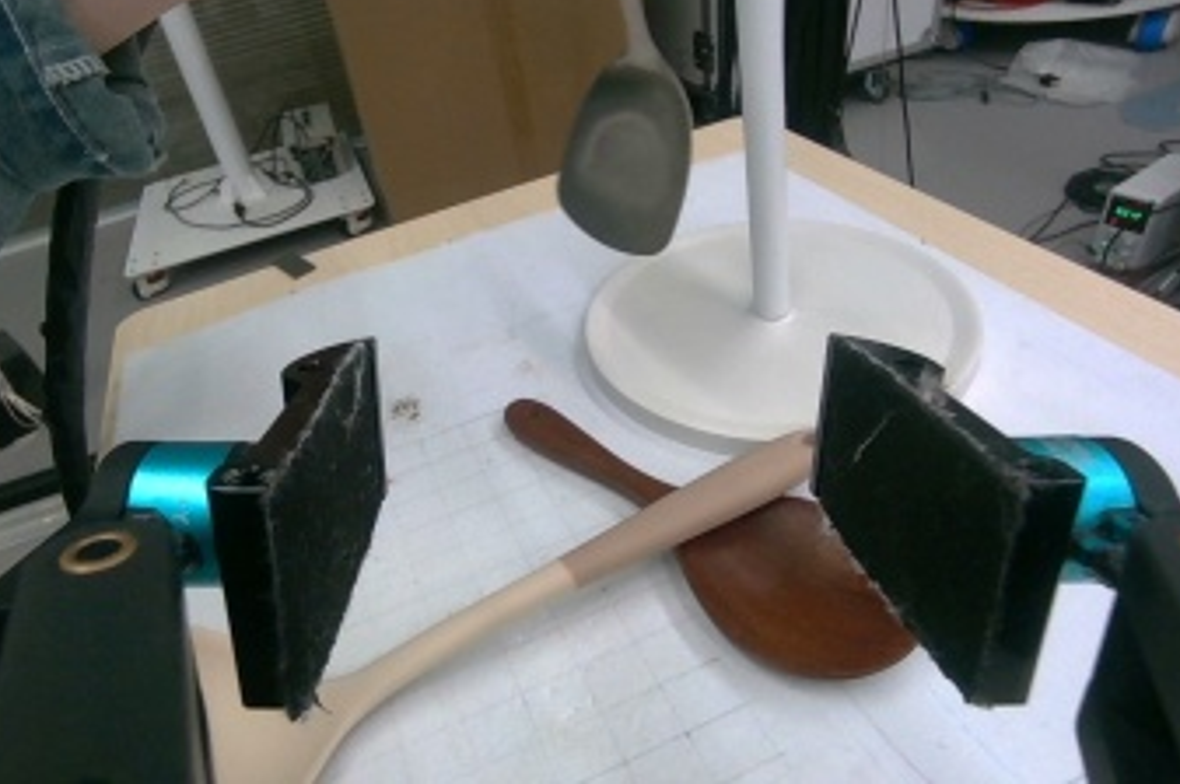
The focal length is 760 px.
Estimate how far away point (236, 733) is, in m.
0.288
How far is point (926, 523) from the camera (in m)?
0.078
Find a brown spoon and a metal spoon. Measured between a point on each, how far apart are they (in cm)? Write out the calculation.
Brown spoon: at (793, 600), depth ≈ 28.3 cm
Metal spoon: at (628, 159), depth ≈ 30.8 cm
Gap across the image ≈ 18.1 cm
Depth gap = 30.8 − 28.3 = 2.5 cm
Distance = √(gap across the image² + depth gap²) = √(18.1² + 2.5²) = 18.3 cm
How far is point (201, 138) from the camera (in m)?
2.636
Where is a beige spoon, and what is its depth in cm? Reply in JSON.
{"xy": [271, 750], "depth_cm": 28.0}
